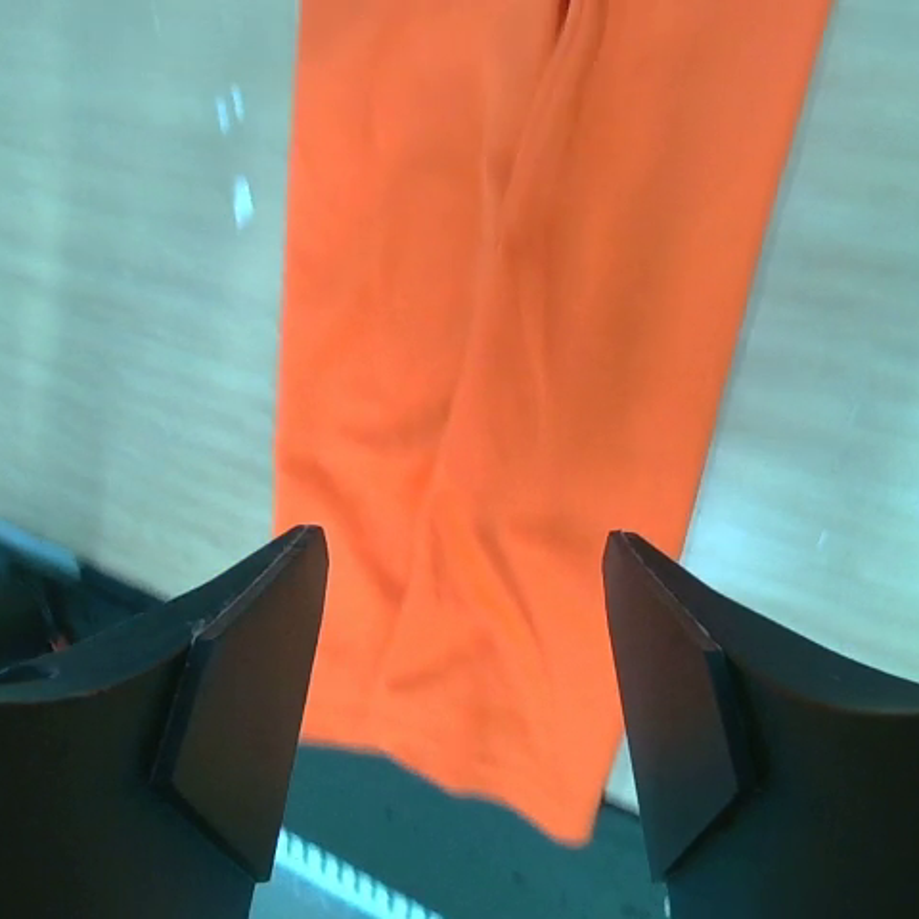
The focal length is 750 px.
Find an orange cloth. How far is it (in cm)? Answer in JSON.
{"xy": [533, 182], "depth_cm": 29.0}
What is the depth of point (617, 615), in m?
0.14
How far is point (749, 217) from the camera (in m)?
0.27
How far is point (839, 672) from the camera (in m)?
0.08
